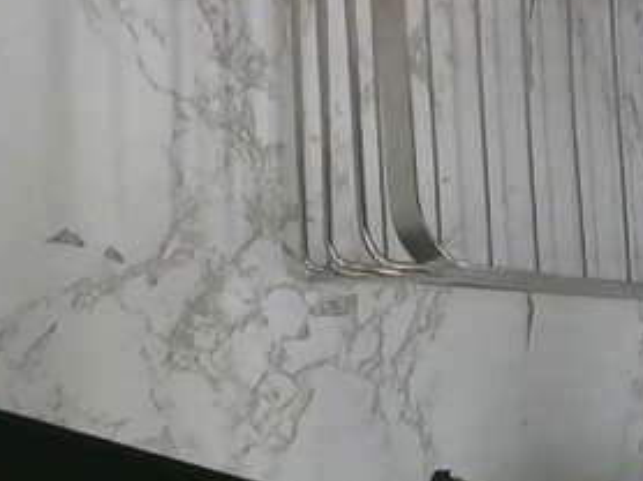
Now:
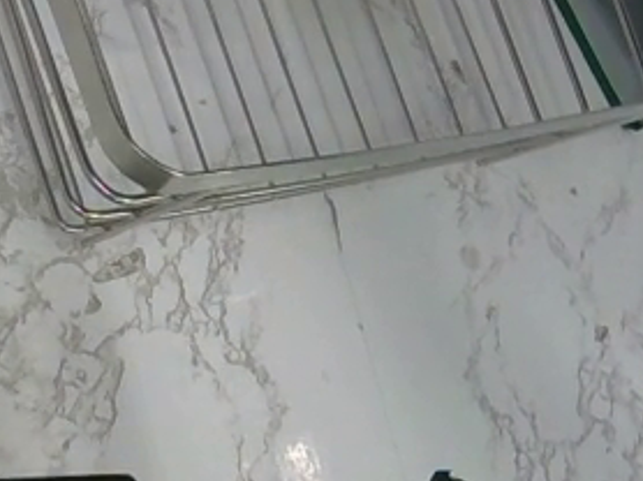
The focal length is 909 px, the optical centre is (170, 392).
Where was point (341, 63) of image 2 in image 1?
[575, 178]
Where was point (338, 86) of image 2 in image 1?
[567, 198]
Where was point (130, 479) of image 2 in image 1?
out of view
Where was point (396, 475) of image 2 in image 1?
out of view
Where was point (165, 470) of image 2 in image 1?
out of view
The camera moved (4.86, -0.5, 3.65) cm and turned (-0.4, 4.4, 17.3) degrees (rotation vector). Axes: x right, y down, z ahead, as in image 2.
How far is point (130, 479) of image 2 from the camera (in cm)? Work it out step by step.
Same point in image 1: out of view, so can't triangulate
Depth by eye ~ 35.7 cm
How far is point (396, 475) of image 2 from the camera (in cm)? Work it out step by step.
Same point in image 1: out of view, so can't triangulate
Depth by eye ~ 41.5 cm
